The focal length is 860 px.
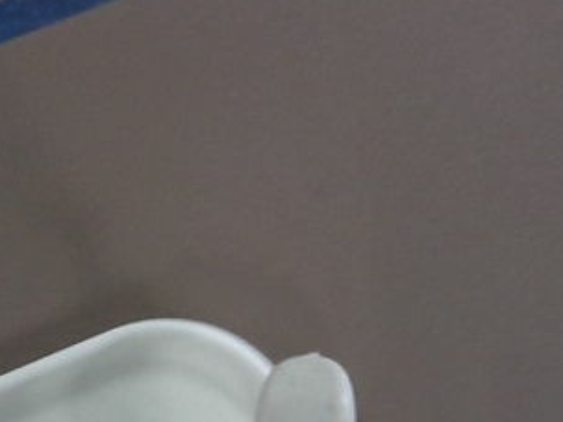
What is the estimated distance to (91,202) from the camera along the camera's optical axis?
20.6 centimetres

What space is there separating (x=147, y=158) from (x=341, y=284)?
56 millimetres

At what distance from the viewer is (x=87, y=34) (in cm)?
20.9

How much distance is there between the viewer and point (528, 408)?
8.40 inches

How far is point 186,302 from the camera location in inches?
8.15

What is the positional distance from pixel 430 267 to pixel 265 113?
5.5 centimetres

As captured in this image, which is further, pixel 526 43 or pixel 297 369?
pixel 526 43

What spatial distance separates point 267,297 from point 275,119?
1.72 inches

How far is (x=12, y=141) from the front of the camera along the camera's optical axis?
20.6 centimetres

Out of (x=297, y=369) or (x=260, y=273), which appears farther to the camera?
(x=260, y=273)

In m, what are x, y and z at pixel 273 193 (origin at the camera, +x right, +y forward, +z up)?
(-0.002, 0.211, 0.004)

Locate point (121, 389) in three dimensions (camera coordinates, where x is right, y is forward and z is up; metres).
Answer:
(-0.038, 0.202, -0.042)

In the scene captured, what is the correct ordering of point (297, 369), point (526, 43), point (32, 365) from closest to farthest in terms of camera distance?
point (297, 369), point (32, 365), point (526, 43)

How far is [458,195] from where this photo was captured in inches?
8.48

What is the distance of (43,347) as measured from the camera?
0.666 ft

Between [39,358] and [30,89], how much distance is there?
0.213ft

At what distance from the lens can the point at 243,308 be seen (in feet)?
0.683

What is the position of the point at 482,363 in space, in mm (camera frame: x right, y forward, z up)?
(49, 213, -37)

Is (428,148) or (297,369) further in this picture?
(428,148)

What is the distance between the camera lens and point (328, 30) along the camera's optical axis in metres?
0.215

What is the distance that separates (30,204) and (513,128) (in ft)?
0.395

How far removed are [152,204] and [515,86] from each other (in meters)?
0.095

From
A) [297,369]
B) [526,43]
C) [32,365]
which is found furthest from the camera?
[526,43]
